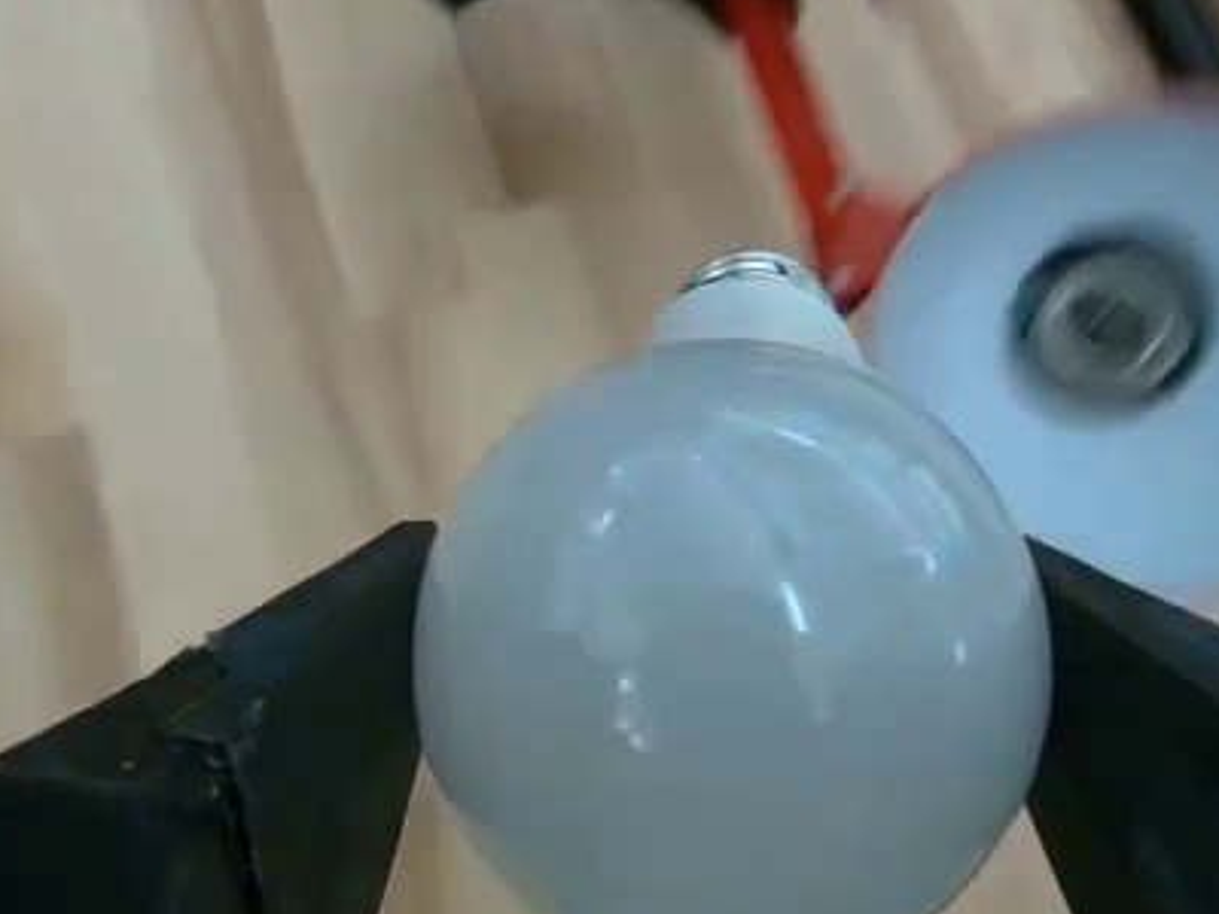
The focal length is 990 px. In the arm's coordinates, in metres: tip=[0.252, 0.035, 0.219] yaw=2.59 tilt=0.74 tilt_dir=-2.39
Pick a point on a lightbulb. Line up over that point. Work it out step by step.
Lightbulb: pixel (735, 644)
Where the gripper would land: (719, 575)
Offset right in the picture ≈ -0.009 m
Offset up in the picture ≈ -0.012 m
Picture right, in the arm's axes = (cos(yaw), sin(yaw)) = (cos(2.59), sin(2.59)) = (-0.852, 0.524)
Picture up, in the arm's axes = (-sin(yaw), cos(yaw)) = (-0.524, -0.852)
Move = offset right × picture right + offset up × picture up = -0.009 × (-0.852, 0.524) + (-0.012) × (-0.524, -0.852) = (0.014, 0.006) m
Goal = tip + move = (0.252, 0.035) + (0.014, 0.006) = (0.266, 0.041) m
Length of the move = √(0.014² + 0.006²) = 0.015 m
Lined up before the move (within 0.02 m)? 0.015 < 0.02, so yes
